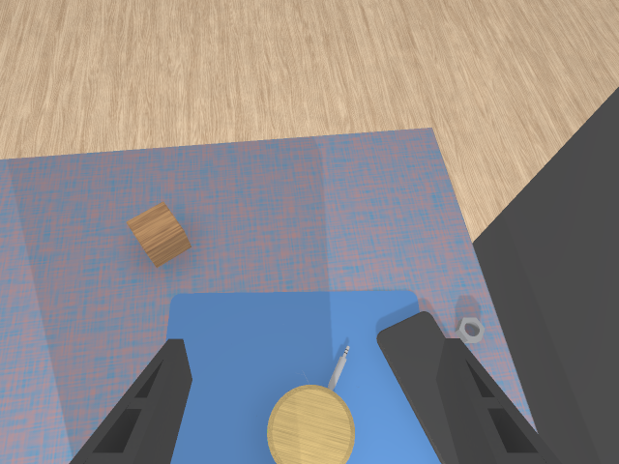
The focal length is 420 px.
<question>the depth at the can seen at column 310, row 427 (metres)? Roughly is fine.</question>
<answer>0.31 metres.</answer>
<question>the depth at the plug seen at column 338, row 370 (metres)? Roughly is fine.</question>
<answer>0.44 metres.</answer>
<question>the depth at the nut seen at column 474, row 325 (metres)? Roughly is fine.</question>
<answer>0.47 metres.</answer>
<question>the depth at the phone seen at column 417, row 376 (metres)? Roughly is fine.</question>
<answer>0.44 metres.</answer>
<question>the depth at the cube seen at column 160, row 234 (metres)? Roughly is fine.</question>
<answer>0.46 metres.</answer>
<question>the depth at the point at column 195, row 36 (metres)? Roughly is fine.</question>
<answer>1.76 metres.</answer>
